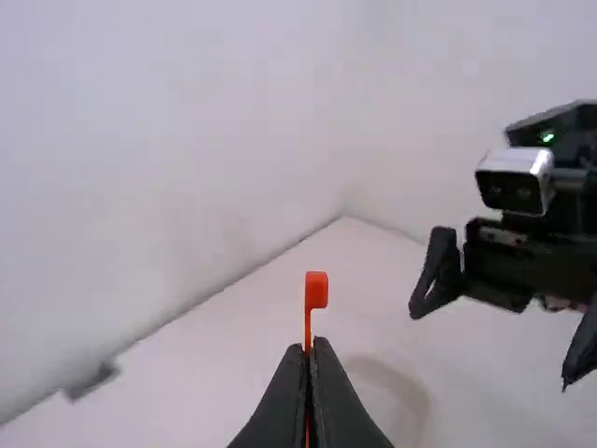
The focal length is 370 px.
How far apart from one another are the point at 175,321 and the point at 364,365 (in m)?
0.306

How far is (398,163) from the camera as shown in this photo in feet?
3.263

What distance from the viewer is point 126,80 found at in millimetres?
416

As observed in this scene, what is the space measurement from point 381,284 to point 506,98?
50.6 centimetres

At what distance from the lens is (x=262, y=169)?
0.694 metres

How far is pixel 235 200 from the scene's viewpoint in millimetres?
653

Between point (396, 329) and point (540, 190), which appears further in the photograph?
point (396, 329)

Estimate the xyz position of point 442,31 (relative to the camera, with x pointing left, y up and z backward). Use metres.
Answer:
(-0.317, 0.457, -0.841)

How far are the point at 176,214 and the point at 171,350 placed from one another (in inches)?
7.90

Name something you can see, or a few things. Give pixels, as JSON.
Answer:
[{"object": "single red cable tie", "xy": [316, 292]}]

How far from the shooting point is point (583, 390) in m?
0.591

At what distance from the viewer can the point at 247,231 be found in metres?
0.714

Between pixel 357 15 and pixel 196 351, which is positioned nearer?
pixel 196 351

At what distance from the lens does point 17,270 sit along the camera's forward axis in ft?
1.236

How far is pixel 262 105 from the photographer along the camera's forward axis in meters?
0.635

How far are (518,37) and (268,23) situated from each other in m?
0.555

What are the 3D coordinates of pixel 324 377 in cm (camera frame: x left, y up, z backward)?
(-0.3, -3.0, -7.2)
